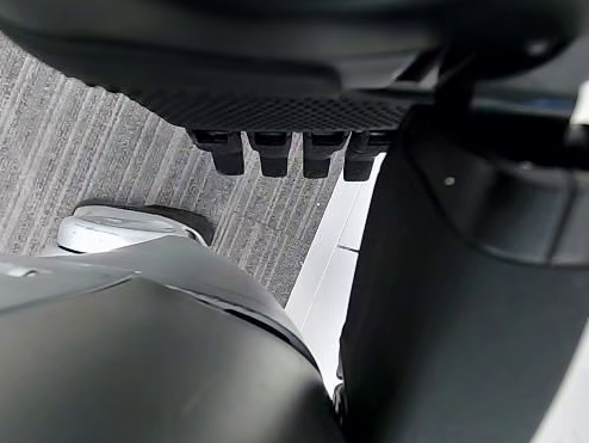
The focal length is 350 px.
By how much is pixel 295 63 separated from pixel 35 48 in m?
0.037

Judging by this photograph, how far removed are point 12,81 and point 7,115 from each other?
0.043 metres

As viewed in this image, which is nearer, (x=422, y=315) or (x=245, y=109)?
(x=422, y=315)

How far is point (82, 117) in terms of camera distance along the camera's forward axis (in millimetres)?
494

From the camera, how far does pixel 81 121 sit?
19.46 inches

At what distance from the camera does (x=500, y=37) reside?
0.149ft

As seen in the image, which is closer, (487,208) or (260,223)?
(487,208)

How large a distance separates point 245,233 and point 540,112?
0.541 meters

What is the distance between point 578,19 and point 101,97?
563 mm

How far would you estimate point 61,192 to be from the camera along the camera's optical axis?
19.38 inches

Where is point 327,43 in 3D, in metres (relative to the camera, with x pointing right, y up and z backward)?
(0.004, 0.023, -0.047)

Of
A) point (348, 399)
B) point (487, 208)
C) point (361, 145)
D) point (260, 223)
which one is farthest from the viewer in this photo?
point (260, 223)

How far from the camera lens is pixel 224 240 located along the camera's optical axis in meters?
0.564

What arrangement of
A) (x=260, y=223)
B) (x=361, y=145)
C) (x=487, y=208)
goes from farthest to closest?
1. (x=260, y=223)
2. (x=361, y=145)
3. (x=487, y=208)

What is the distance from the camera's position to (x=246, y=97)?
0.232ft

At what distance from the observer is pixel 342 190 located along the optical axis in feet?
1.940

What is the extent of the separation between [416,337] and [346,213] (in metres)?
0.516

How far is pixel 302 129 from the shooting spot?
0.087m

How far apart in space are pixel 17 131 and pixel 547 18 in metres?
0.587

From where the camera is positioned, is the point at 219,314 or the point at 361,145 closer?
the point at 219,314

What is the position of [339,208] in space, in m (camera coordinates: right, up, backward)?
(0.076, 0.022, -0.580)

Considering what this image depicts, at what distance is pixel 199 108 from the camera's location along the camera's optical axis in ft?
0.256

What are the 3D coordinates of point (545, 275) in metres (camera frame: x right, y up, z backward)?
(0.027, -0.006, -0.037)
